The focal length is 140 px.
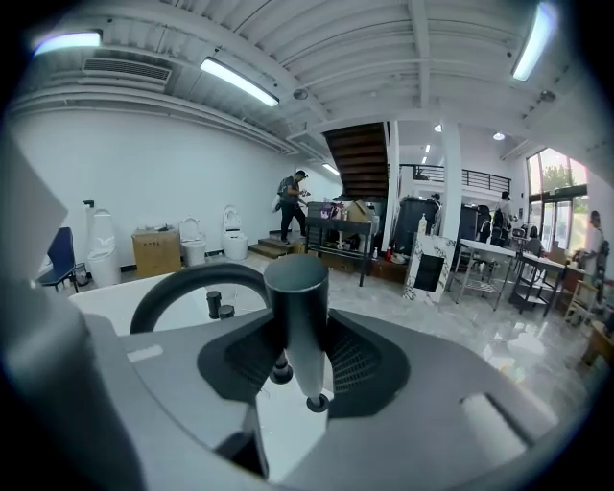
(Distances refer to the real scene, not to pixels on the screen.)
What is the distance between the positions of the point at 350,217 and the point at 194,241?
8.770ft

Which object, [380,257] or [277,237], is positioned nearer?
[380,257]

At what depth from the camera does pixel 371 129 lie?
2.338 m

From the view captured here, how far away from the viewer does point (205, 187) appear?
230.3 cm

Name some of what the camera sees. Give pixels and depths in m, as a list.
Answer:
- small black socket [281,371]: 0.248 m

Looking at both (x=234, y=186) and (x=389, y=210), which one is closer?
(x=389, y=210)

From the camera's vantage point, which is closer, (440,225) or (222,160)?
(440,225)

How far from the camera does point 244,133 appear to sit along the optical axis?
251.1 cm

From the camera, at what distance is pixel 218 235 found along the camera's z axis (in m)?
2.686

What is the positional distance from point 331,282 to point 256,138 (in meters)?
3.337

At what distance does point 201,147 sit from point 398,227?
12.365 feet

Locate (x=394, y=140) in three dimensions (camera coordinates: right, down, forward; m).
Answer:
(1.656, -1.879, 2.156)

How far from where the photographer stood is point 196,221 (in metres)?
2.101

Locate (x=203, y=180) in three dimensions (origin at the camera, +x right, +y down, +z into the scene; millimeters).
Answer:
(-1886, -1108, 2250)

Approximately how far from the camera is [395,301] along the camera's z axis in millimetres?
1513

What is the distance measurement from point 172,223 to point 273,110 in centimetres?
278.8

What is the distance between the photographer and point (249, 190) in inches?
122.21

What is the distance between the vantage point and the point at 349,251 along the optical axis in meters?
2.342
